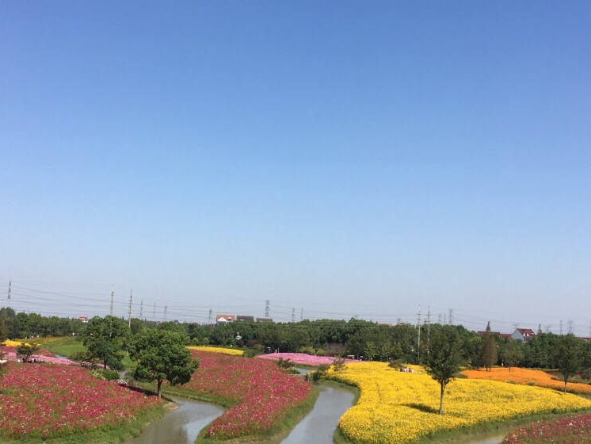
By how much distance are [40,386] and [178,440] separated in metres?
20.5

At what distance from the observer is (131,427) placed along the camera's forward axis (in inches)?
2159

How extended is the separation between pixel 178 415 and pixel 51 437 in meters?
18.2

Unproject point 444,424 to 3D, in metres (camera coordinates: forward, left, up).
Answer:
(57.02, -13.17, -18.08)

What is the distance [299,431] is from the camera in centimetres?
5818

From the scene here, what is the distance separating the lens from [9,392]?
63301 millimetres

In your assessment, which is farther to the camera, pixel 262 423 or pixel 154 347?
pixel 154 347

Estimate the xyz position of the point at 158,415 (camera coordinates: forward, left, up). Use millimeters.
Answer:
(62543, 13398, -19006)

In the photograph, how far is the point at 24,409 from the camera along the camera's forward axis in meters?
54.4

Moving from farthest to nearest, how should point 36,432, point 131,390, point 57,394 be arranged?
point 131,390, point 57,394, point 36,432

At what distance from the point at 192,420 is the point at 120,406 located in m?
7.82

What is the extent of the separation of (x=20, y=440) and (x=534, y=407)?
50.8 metres

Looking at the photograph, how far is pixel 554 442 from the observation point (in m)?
51.3

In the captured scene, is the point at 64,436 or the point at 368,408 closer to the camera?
the point at 64,436

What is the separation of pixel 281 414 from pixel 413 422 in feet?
39.9

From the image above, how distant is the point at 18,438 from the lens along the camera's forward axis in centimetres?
4840

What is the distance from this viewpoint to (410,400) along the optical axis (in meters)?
69.8

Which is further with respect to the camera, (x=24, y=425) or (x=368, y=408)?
(x=368, y=408)

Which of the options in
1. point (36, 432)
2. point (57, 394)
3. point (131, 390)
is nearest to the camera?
point (36, 432)

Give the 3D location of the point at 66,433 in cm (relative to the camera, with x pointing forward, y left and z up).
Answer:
(4969, 1779, -1648)

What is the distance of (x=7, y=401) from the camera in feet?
191

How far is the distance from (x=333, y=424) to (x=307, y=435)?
6687mm

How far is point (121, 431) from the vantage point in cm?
5313
